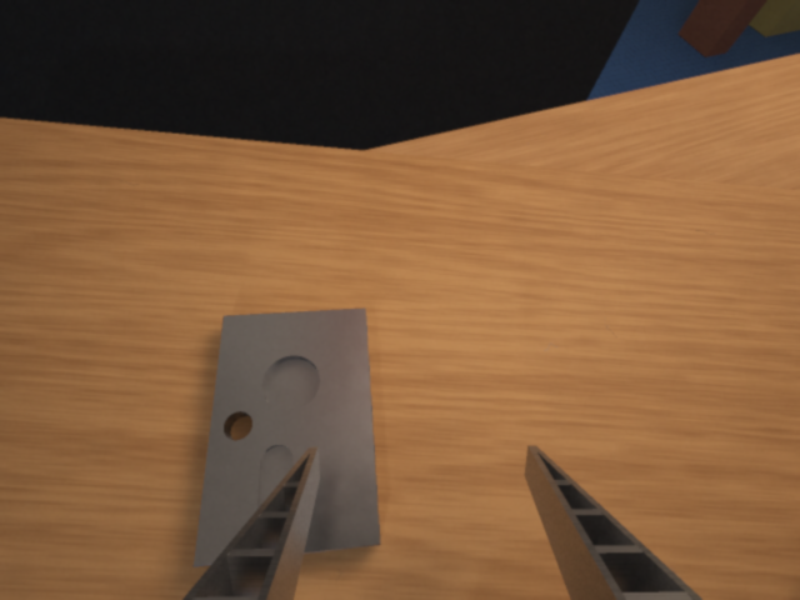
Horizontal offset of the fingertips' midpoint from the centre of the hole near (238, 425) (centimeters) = 8
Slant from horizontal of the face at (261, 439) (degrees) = 0
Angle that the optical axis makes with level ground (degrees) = 62
